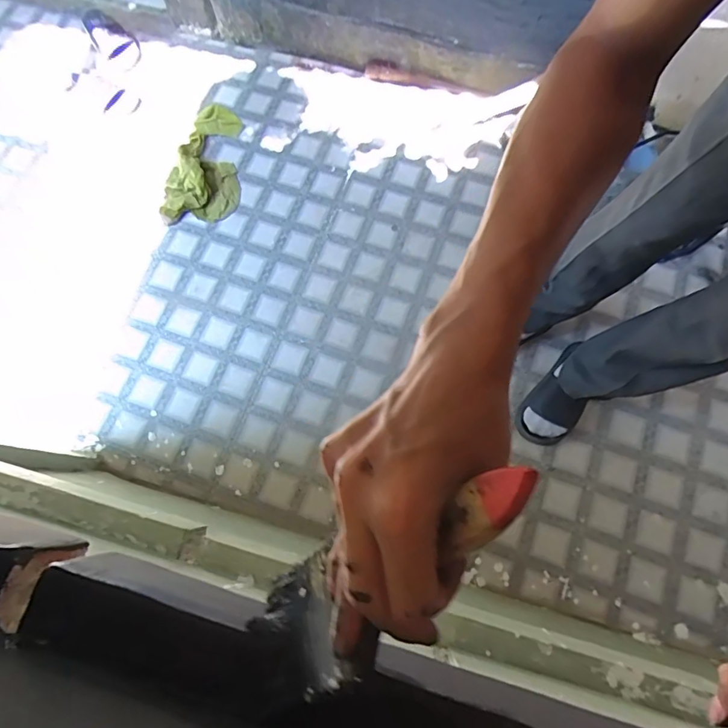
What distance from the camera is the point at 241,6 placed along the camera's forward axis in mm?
1334

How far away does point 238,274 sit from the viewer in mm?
1250

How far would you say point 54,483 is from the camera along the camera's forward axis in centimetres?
57.8

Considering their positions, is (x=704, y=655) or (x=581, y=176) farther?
(x=704, y=655)

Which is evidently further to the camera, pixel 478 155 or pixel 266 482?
pixel 478 155

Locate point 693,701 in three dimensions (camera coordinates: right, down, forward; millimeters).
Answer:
(331, 339, 477)

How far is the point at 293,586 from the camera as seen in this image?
271mm

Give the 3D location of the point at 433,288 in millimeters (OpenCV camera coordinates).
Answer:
(178, -194, 1217)

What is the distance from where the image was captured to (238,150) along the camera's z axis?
1.373 meters

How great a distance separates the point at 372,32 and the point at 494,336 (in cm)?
144.9

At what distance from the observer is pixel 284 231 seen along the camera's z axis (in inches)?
50.46

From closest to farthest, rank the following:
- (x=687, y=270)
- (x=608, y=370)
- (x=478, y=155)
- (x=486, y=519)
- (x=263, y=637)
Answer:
(x=486, y=519), (x=263, y=637), (x=608, y=370), (x=687, y=270), (x=478, y=155)

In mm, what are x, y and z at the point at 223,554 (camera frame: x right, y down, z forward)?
(-158, 214, 534)

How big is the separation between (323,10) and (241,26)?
0.247 meters

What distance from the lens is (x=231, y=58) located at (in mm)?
1472

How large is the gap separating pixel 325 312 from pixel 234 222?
0.365 meters

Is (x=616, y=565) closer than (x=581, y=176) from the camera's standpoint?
No

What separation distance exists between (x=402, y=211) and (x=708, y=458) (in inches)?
37.35

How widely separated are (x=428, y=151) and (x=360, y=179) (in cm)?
23.1

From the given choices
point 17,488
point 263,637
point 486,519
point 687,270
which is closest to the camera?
point 486,519

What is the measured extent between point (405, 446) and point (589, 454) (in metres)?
1.022

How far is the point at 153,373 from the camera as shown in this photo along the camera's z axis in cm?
117.8

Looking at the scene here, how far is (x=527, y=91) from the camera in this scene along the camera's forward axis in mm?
1285
